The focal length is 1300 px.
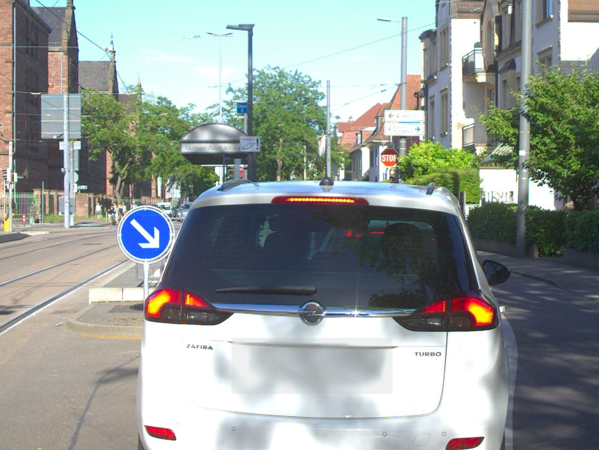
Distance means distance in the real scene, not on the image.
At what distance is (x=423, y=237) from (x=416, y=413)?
78 cm

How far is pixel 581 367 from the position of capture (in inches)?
500

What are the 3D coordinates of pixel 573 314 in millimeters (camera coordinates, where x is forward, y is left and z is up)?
(18520, -3899, -1259)

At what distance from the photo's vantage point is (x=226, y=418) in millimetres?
5895

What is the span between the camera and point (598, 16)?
49359 millimetres

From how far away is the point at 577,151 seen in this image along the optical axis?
3446 centimetres

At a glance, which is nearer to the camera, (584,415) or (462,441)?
(462,441)

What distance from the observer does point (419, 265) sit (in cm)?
589

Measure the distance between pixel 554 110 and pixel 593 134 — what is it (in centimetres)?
444

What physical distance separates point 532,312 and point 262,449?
13340 mm

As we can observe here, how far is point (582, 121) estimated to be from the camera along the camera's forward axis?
1180 inches

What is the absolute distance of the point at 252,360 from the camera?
5913 millimetres

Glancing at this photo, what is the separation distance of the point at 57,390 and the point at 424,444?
547 centimetres

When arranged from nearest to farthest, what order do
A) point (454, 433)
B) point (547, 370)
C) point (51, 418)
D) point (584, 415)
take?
1. point (454, 433)
2. point (51, 418)
3. point (584, 415)
4. point (547, 370)

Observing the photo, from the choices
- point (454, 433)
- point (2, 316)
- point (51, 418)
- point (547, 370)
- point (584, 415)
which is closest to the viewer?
point (454, 433)

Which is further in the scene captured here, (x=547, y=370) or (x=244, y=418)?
(x=547, y=370)

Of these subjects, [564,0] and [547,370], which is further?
[564,0]

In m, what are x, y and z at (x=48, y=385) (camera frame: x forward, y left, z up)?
(10.84, 2.09, -1.32)

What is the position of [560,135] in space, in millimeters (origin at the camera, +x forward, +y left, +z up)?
(36566, -7336, 2481)

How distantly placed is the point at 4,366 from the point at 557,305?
10.5m

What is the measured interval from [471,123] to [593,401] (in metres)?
57.0

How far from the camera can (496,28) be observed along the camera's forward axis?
2609 inches

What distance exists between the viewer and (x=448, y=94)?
71563 mm
